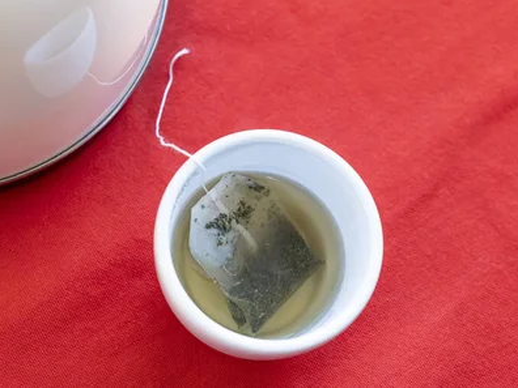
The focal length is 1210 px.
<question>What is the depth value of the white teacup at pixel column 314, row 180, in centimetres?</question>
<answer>Approximately 49.3 centimetres</answer>
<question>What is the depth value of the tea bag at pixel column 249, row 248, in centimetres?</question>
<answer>Approximately 49.6 centimetres</answer>
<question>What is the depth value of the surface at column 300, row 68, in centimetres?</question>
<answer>Approximately 58.0 centimetres</answer>
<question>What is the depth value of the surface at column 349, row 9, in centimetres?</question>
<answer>Approximately 59.5 centimetres</answer>
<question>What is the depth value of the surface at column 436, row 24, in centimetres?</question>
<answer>Approximately 59.5 centimetres</answer>
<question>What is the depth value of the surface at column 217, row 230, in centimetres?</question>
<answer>Approximately 49.0 centimetres</answer>
